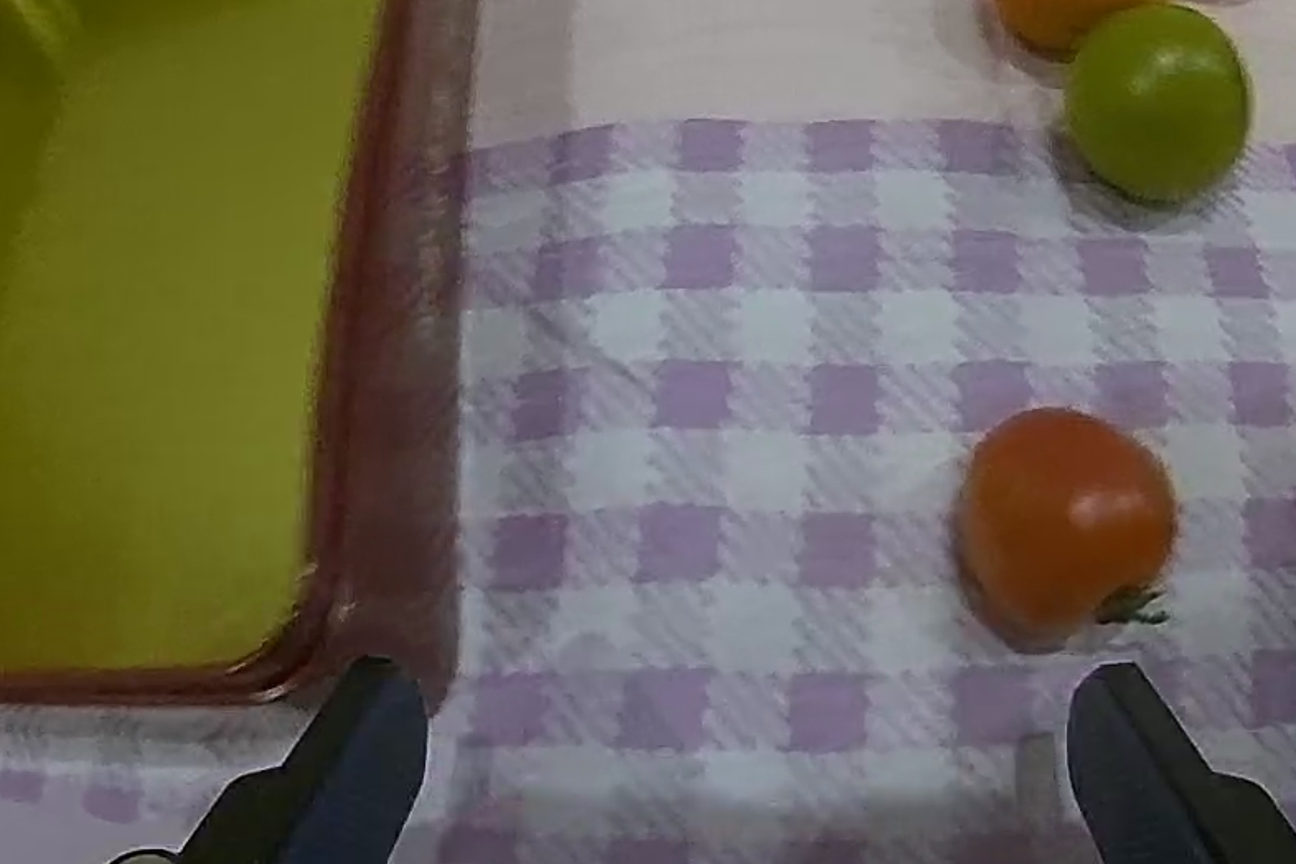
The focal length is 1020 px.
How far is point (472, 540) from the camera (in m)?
0.162
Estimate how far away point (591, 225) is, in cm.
18.5
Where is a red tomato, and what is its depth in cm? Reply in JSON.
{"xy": [1062, 505], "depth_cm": 13.4}
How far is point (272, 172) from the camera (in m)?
0.197
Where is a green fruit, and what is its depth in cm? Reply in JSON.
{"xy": [1153, 81], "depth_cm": 15.9}
